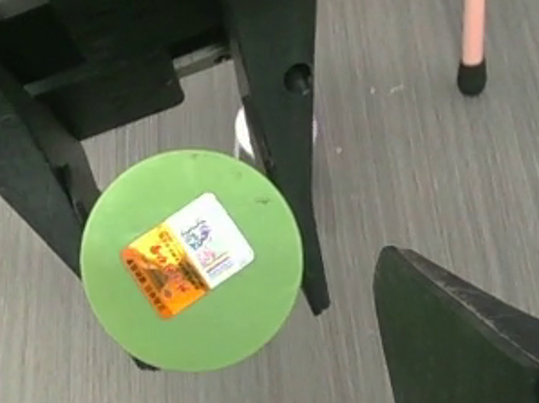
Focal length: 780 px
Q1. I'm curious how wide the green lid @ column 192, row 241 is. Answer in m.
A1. My estimate is 0.049 m.

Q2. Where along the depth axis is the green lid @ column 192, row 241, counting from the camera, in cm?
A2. Roughly 17.2 cm from the viewpoint.

